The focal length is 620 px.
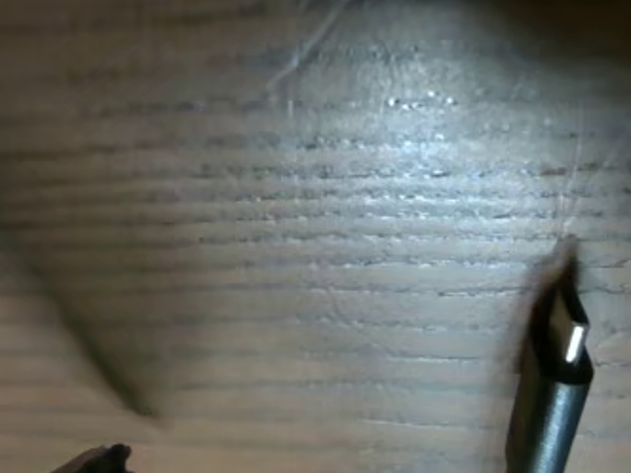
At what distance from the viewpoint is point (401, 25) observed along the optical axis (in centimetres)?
5.2

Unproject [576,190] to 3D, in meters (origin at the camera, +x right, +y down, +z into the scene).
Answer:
(0.027, -0.005, 0.061)

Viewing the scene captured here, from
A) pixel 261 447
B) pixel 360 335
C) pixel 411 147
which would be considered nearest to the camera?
pixel 411 147

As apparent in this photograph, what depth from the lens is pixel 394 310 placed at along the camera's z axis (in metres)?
0.08

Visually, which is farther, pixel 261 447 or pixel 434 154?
pixel 261 447

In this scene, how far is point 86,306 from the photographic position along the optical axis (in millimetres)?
87

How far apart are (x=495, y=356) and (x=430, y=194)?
3.1cm

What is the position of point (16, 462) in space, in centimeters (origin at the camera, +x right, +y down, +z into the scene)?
(-5.6, 4.3, 12.6)

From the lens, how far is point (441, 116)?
58mm

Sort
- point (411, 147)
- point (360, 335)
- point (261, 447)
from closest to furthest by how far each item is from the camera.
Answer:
point (411, 147)
point (360, 335)
point (261, 447)

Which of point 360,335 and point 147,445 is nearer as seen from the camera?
point 360,335

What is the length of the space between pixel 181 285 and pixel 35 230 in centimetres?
1.7

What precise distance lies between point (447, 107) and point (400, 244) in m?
0.02

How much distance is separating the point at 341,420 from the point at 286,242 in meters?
0.04

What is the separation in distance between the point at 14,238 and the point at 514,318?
0.06 meters

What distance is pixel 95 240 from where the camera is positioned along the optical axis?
0.08 metres

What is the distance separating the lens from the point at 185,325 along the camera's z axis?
0.09 meters

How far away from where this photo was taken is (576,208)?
62 mm

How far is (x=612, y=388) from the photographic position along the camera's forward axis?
0.08 m

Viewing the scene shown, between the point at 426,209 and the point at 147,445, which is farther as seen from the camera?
the point at 147,445

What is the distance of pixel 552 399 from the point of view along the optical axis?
0.227 feet

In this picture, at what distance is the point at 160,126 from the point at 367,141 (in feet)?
0.07

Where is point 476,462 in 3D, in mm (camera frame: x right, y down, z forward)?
(29, 40, 106)
